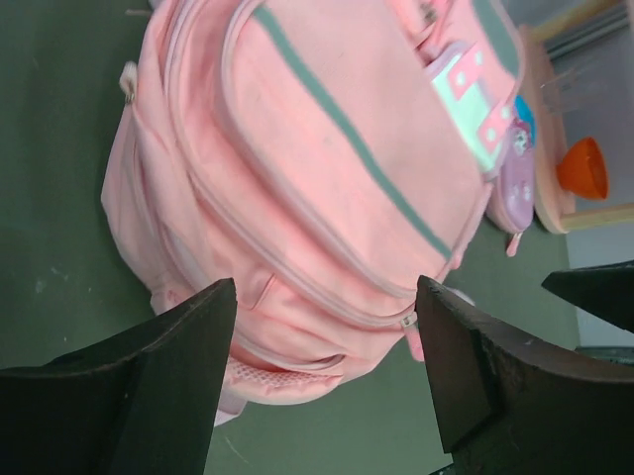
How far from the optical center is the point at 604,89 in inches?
26.59

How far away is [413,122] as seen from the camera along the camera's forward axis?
0.900 ft

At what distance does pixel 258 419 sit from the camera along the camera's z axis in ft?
0.90

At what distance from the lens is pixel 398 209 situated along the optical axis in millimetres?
264

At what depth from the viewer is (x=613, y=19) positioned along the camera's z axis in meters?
0.65

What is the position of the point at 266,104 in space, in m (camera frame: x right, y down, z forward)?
(-0.028, -0.068, 0.197)

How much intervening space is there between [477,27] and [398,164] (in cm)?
17.4

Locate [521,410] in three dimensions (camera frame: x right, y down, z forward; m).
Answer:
(0.035, 0.030, 0.067)

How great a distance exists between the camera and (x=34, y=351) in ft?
0.65

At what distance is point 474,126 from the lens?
1.083ft

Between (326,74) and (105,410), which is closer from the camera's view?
(105,410)

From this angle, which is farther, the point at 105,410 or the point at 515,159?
the point at 515,159

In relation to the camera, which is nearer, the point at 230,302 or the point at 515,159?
the point at 230,302

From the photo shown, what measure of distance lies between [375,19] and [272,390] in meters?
0.23

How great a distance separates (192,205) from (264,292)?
0.234 feet

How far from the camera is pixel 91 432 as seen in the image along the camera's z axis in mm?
61

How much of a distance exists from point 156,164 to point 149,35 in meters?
0.07

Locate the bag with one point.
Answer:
(327,148)
